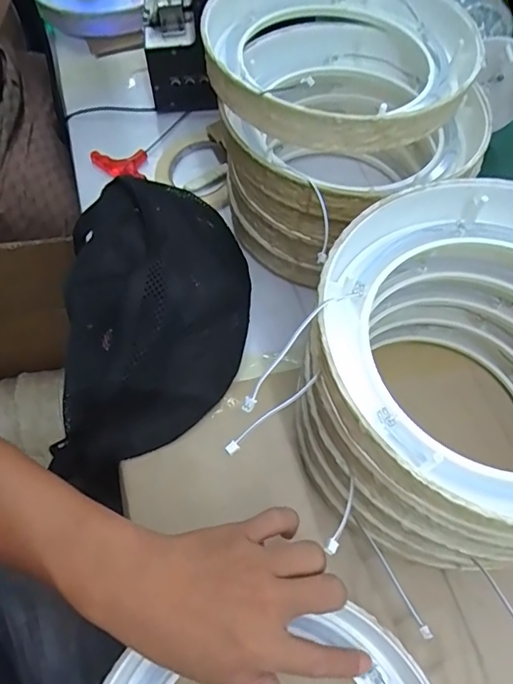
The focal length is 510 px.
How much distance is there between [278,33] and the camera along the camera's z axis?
46.0 cm

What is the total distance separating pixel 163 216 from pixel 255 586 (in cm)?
31.5

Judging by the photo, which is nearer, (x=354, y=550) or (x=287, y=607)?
(x=287, y=607)

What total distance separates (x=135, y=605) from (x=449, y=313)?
0.31 metres

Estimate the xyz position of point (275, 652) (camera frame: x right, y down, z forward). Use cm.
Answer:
(1.0, 17.5, 28.8)

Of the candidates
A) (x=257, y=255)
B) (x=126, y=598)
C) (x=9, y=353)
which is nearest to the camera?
(x=126, y=598)

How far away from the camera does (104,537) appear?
0.960ft

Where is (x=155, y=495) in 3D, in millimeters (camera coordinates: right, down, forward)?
(-79, 119, 391)

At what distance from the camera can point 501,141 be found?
579mm

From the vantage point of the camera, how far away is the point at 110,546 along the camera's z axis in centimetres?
29.0

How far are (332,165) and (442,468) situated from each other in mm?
402

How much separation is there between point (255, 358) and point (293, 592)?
20.2cm

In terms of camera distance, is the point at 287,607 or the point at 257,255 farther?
the point at 257,255

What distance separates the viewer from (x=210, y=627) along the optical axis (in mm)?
282

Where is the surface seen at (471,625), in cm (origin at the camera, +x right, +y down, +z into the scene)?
(14.7, 19.4, 35.5)

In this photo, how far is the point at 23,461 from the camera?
1.045 feet

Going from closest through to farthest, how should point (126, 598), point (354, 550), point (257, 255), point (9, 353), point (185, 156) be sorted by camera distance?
point (126, 598) < point (354, 550) < point (257, 255) < point (185, 156) < point (9, 353)

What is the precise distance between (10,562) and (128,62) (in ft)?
2.00

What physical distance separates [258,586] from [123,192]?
376mm

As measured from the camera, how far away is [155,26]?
553 millimetres

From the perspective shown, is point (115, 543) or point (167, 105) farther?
point (167, 105)

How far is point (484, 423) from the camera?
456mm

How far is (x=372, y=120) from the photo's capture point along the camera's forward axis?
0.35m
